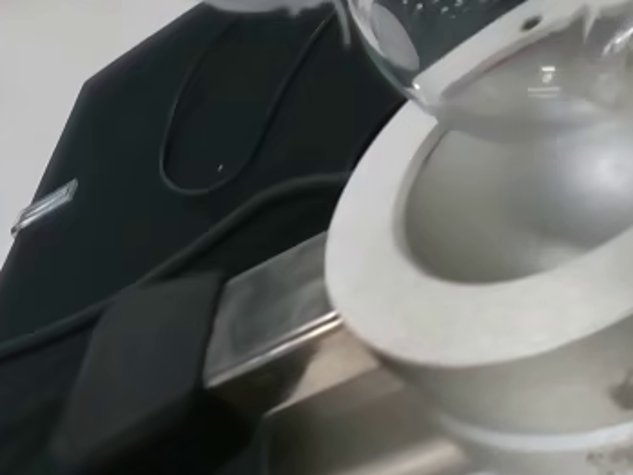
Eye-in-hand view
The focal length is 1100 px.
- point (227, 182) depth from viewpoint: 50.1 cm.
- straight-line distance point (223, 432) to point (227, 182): 32.9 cm.
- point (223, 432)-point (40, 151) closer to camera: Point (223, 432).
